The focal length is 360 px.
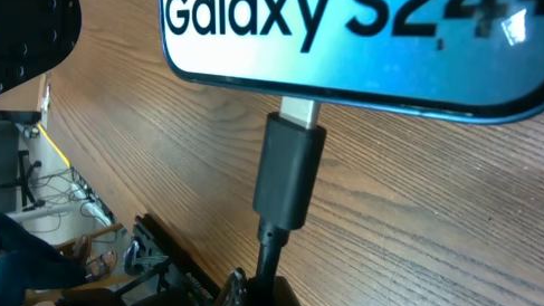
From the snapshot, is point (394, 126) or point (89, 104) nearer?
point (394, 126)

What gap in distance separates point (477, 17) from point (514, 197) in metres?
0.223

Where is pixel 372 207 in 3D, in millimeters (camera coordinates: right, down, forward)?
(79, 42, 283)

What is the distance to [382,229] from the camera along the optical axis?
0.915 feet

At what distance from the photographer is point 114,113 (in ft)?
1.797

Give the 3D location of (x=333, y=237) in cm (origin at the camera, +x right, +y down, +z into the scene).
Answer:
(5.2, 7.2, 30.8)

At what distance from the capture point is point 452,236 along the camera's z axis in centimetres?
24.6

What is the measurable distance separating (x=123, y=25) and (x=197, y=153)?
23.7 cm

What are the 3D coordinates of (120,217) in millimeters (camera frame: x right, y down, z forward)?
(-237, 101, 559)

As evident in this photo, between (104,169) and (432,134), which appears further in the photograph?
(104,169)

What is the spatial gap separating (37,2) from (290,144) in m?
0.145

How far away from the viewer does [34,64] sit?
163 millimetres

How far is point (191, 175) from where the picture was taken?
0.432 meters

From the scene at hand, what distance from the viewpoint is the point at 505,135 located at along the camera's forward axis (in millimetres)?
223

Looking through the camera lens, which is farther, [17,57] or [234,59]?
[17,57]

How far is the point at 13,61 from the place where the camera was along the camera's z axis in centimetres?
15.7

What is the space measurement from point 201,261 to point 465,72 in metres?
0.427

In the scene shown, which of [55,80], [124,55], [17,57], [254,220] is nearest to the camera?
[17,57]

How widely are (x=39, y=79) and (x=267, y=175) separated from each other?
2.652 feet

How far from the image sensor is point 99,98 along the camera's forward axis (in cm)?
57.6

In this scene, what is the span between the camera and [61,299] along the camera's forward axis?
0.301m

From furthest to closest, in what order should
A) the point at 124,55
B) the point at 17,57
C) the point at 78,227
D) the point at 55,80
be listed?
the point at 78,227 → the point at 55,80 → the point at 124,55 → the point at 17,57

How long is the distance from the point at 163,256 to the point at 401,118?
31.6cm
